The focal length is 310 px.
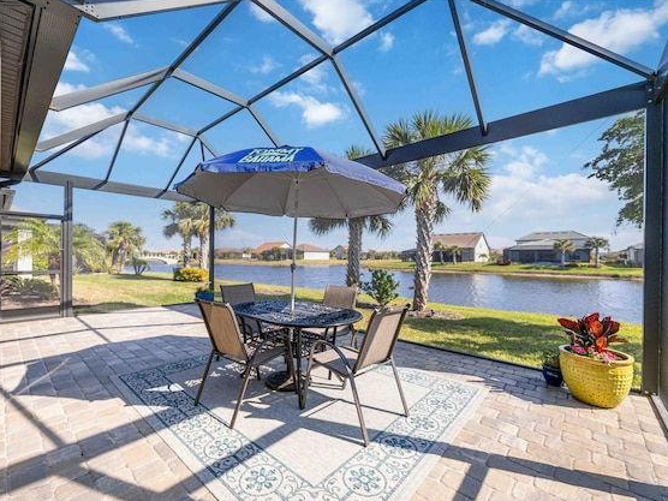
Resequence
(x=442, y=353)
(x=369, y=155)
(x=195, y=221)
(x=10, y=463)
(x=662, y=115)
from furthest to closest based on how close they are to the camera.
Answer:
(x=195, y=221) → (x=369, y=155) → (x=442, y=353) → (x=662, y=115) → (x=10, y=463)

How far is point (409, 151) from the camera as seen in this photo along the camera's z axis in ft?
17.1

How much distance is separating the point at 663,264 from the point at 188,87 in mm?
7131

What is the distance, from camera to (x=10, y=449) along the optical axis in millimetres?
2315

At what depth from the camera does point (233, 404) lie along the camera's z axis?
3.11 metres

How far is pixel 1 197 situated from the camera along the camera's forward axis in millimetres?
6347

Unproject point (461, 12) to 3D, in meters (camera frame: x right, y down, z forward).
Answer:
(1.46, -2.73, 3.56)

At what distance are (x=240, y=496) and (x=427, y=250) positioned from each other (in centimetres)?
638

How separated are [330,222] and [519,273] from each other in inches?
219

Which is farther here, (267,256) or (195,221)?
(195,221)

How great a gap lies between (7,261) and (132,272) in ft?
30.6

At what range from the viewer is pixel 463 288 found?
6.94m

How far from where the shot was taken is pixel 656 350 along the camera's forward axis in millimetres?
3363

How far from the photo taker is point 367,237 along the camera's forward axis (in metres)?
8.63

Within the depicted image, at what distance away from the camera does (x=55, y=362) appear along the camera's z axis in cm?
417

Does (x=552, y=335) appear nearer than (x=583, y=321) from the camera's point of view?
No

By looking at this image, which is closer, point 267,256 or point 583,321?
point 583,321

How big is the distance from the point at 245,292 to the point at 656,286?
4.87 m

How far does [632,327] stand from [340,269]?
599 cm

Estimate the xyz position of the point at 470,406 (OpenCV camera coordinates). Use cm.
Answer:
(139, 160, 317)

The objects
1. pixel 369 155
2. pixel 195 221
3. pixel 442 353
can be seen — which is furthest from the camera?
pixel 195 221

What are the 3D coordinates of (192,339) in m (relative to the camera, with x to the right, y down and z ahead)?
(-2.51, 1.58, 5.43)

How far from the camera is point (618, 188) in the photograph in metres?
4.32
